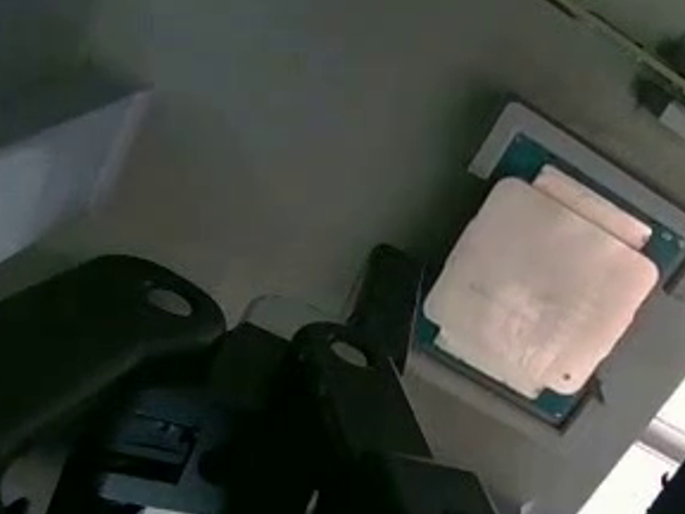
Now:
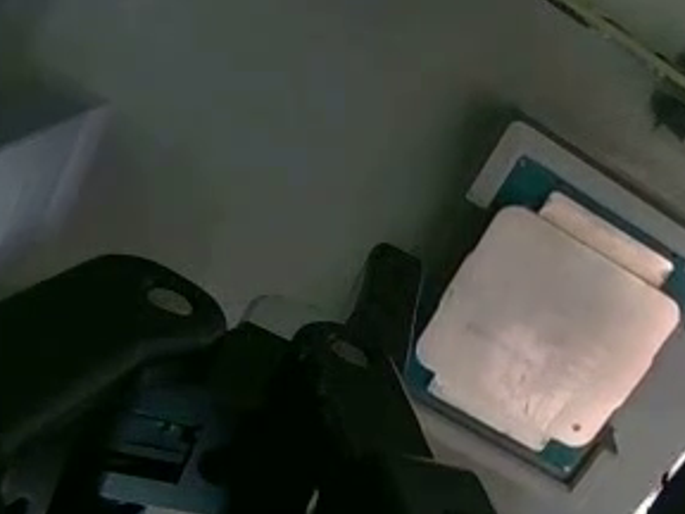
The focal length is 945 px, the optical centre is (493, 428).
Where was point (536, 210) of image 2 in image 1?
[530, 181]
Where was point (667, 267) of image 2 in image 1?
[646, 232]
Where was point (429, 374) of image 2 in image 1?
[435, 328]
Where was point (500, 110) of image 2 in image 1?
[498, 93]
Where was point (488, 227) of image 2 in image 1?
[488, 196]
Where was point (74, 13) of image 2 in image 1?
[123, 6]
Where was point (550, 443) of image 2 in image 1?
[543, 392]
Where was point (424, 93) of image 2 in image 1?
[431, 78]
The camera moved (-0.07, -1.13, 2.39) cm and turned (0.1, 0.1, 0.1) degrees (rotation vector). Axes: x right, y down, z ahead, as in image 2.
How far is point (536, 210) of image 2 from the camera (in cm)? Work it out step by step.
In image 1: (530, 181)
Lens distortion: small
With the camera's turn undone = (530, 181) rotated by (-0.1, -0.1, -0.1) degrees = (528, 183)
Shift in y = 183 - 210 = -27 px
Pixels from centre = 183 - 428 = -245 px
Depth = (focal length · move down - pixels from centre · move ahead) / shift = (945 · (-1.13) - (-245) · 2.39) / (-27) = (-1067.85 - (-585.55)) / (-27) = -482.3 / (-27) = 17.9 cm
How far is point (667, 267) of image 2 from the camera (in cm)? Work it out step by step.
In image 1: (646, 232)
Lens distortion: small
With the camera's turn undone = (646, 232) rotated by (-0.1, -0.1, -0.1) degrees = (644, 234)
Shift in y = 234 - 267 = -33 px
Pixels from centre = 234 - 428 = -194 px
Depth = (focal length · move down - pixels from centre · move ahead) / shift = (945 · (-1.13) - (-194) · 2.39) / (-33) = (-1067.85 - (-463.66)) / (-33) = -604.19 / (-33) = 18.3 cm
